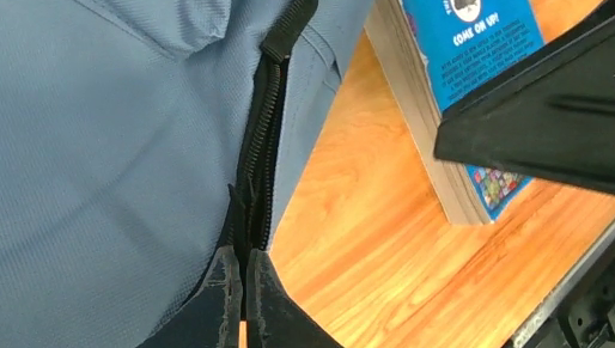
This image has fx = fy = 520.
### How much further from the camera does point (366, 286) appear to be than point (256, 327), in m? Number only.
0.224

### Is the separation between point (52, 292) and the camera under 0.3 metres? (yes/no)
Yes.

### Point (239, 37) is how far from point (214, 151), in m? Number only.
0.046

